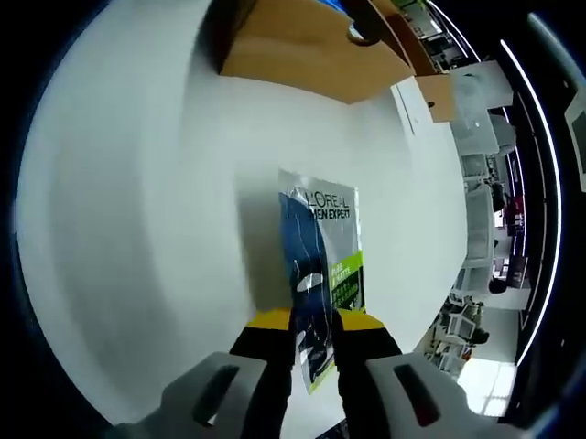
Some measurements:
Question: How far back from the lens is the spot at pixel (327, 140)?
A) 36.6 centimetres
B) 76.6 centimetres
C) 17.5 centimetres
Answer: C

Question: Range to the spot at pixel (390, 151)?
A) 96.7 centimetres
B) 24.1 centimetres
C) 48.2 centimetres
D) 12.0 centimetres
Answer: B

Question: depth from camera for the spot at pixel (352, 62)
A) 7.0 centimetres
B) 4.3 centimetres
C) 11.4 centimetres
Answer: C

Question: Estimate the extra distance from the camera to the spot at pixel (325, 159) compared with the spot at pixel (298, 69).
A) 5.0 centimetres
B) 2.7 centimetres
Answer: A

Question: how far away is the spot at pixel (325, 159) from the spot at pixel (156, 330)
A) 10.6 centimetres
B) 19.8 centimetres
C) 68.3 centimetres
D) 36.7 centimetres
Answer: B

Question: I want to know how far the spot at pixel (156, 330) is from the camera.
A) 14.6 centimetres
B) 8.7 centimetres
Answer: B

